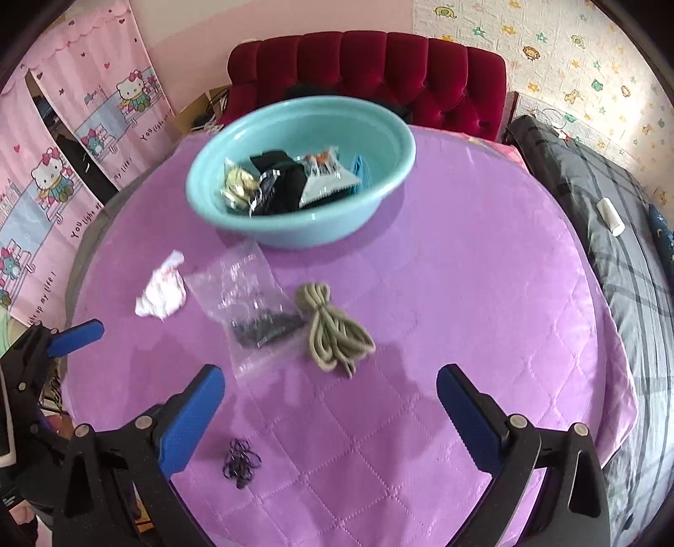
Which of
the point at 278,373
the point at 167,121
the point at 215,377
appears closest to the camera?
the point at 215,377

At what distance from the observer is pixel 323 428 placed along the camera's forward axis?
0.711ft

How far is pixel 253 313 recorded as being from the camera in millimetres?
267

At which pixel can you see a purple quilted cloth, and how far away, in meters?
(464, 295), 0.253 meters

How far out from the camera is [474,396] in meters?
0.080

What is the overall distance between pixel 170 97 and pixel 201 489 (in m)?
1.864

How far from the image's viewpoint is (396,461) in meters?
0.193

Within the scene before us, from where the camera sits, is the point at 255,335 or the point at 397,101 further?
the point at 397,101

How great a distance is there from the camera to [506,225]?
0.283m

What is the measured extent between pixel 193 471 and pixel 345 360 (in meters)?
0.213

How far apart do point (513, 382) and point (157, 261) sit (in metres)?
0.478

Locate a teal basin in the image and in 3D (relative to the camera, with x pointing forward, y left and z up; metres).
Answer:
(301, 126), at (0.341, 0.048, 0.256)

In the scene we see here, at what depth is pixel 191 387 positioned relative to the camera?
0.087m

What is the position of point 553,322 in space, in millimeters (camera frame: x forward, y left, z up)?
(218, -257, -35)

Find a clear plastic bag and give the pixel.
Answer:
(249, 295)

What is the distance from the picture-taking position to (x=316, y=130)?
344 millimetres

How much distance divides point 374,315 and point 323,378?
81mm

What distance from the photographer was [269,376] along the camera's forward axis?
9.60 inches

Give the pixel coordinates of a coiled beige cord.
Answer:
[333, 333]

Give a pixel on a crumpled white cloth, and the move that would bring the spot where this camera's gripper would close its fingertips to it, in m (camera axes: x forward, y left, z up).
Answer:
(162,290), offset (0.124, 0.197, 0.038)

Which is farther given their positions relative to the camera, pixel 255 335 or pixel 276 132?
pixel 276 132

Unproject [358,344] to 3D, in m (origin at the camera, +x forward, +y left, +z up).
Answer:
(0.220, -0.022, -0.046)
